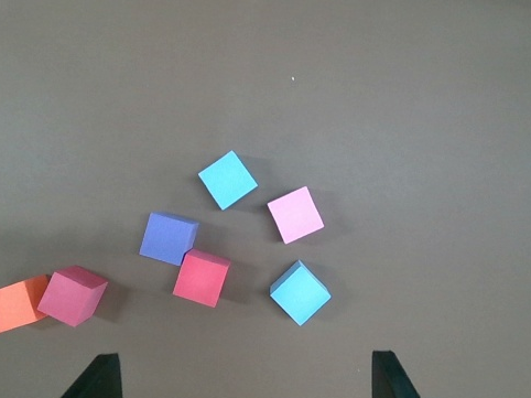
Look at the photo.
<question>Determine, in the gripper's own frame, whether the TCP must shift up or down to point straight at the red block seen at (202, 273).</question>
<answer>Down</answer>
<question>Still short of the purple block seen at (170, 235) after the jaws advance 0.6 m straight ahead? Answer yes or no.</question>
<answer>No</answer>
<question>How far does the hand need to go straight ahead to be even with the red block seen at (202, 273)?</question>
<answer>Around 418 mm</answer>
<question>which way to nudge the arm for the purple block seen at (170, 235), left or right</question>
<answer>Left</answer>
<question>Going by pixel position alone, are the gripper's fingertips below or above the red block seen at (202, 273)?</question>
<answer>Below</answer>
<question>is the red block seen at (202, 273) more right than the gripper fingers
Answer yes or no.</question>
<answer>No</answer>
